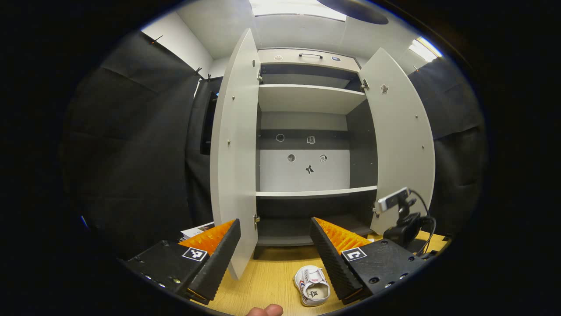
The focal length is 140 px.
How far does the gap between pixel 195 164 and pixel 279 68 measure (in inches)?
32.97

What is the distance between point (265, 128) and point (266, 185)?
33.8cm

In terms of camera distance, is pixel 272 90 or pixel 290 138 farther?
pixel 290 138

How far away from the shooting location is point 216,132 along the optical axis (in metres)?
0.195

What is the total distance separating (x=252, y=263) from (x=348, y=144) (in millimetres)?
823

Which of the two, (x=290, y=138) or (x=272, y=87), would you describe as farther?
(x=290, y=138)

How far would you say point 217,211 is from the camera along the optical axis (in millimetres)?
185

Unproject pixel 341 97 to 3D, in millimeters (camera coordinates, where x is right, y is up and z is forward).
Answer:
(278, 317, 522)

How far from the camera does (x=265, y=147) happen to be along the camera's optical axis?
0.712 meters

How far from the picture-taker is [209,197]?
850mm

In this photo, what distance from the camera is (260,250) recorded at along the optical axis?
516mm

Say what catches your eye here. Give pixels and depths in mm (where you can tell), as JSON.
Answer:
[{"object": "wooden floor", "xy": [271, 285]}, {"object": "shoe cabinet", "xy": [307, 175], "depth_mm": 722}]

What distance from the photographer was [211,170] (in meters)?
0.190

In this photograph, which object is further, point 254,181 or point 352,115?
point 352,115

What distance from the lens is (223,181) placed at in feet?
0.680

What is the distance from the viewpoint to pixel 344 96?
51.3cm

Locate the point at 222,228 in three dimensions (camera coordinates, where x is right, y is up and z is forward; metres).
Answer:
(-0.059, -0.081, 0.123)

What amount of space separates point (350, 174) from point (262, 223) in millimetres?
542
